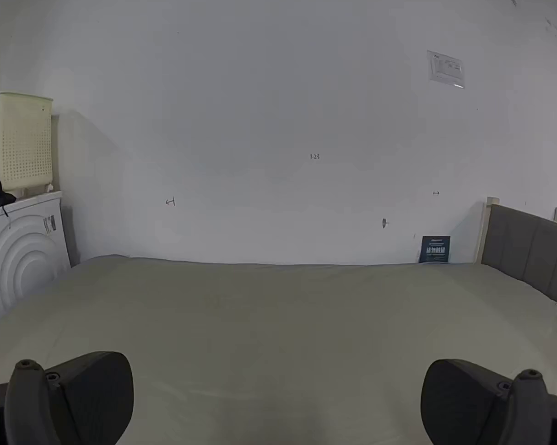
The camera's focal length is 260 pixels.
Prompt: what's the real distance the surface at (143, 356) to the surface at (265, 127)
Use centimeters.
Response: Around 93.7 cm.

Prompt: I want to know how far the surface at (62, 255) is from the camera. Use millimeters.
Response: Its depth is about 997 mm.

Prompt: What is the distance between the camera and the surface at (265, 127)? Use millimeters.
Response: It's about 1050 mm away.

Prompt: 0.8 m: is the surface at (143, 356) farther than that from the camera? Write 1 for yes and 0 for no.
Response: 0

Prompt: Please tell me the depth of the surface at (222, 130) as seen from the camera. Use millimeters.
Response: It's about 1051 mm away.

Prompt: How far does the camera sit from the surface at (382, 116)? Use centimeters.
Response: It's roughly 103.7 cm from the lens.

